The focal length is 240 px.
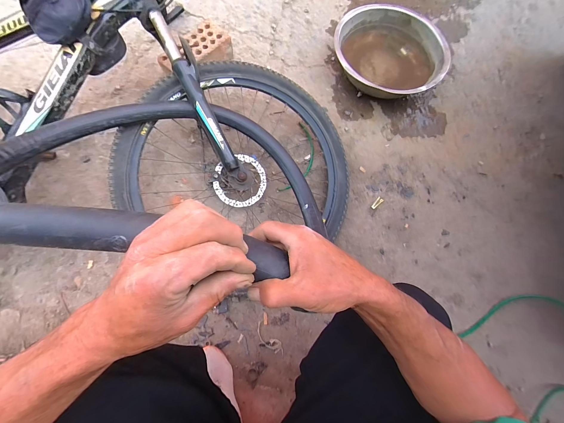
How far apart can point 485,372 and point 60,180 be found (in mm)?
1098

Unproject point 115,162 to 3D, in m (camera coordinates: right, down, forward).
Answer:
(-0.410, -0.122, 0.586)

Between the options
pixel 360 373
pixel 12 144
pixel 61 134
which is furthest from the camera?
pixel 61 134

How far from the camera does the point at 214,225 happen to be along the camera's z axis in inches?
7.21

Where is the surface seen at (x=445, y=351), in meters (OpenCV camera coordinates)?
(0.178, 0.153, 0.259)

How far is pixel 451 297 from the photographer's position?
713 millimetres

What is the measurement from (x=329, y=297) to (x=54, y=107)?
79.2 centimetres

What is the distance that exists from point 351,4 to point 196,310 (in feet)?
4.17

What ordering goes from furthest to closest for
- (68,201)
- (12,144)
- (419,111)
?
(419,111)
(68,201)
(12,144)

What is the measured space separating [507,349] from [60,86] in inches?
56.02

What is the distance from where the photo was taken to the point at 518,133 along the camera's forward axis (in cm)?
85.7

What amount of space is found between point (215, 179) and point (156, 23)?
38.5 centimetres

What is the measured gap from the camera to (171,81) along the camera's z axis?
2.014 feet

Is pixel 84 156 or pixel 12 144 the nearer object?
pixel 12 144

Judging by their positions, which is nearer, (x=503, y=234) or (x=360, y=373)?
(x=360, y=373)

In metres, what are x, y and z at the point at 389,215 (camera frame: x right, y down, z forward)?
(0.343, 0.014, 0.756)

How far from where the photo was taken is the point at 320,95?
2.844 ft

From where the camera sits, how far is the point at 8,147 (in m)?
0.43

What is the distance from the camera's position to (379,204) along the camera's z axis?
0.76 metres

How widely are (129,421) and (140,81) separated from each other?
38.52 inches

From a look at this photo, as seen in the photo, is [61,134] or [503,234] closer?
[61,134]

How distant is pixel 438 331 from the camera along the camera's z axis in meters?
0.26

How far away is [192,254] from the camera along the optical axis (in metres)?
0.17
